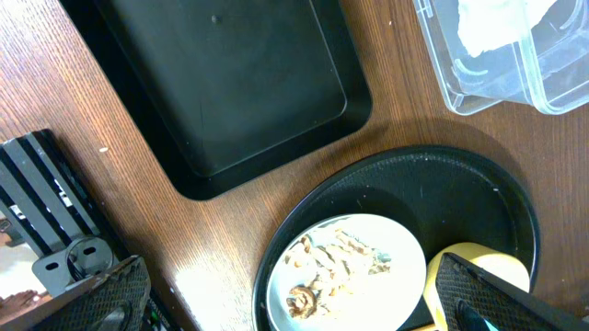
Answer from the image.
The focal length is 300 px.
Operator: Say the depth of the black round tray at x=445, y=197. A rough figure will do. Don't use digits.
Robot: Three hundred forty-eight millimetres.
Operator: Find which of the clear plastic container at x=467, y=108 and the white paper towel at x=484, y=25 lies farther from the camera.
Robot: The clear plastic container.
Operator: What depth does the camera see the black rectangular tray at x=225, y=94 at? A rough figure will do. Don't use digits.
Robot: Two hundred seventy-nine millimetres.
